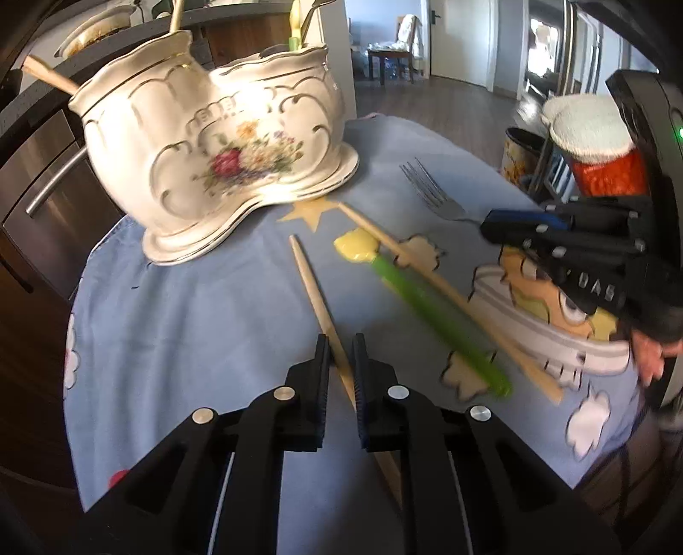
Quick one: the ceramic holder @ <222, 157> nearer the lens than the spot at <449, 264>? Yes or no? Yes
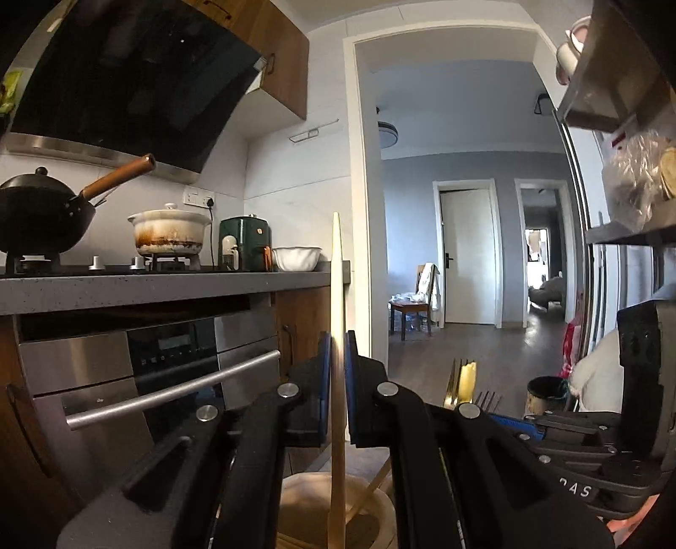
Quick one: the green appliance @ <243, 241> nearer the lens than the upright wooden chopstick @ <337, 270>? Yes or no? No
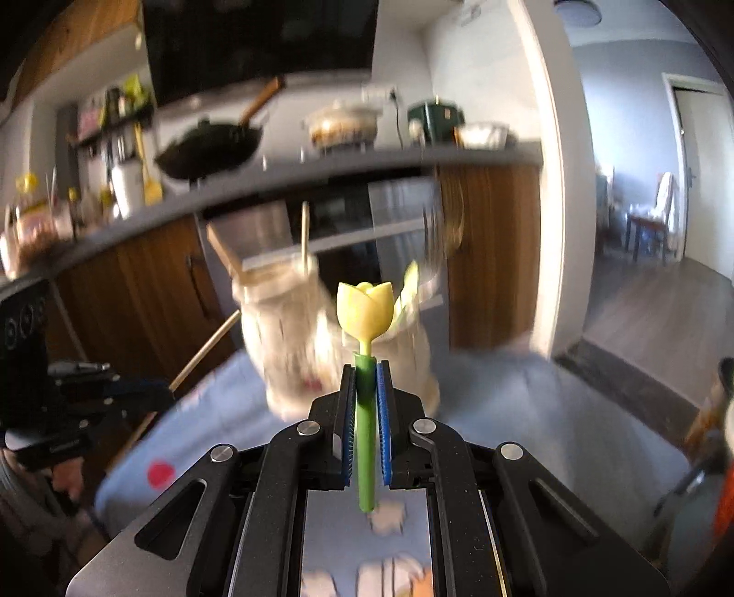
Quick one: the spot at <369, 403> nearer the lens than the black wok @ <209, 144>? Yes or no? Yes
